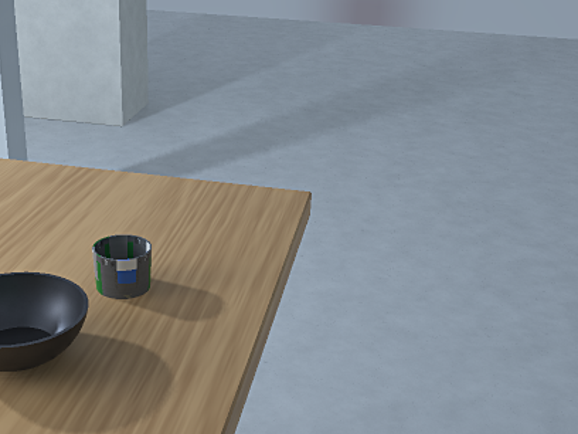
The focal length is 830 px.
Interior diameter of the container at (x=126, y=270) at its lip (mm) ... 46
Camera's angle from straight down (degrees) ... 66
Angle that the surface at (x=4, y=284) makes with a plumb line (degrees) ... 17
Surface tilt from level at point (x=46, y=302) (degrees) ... 56
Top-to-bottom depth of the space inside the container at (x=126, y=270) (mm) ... 34
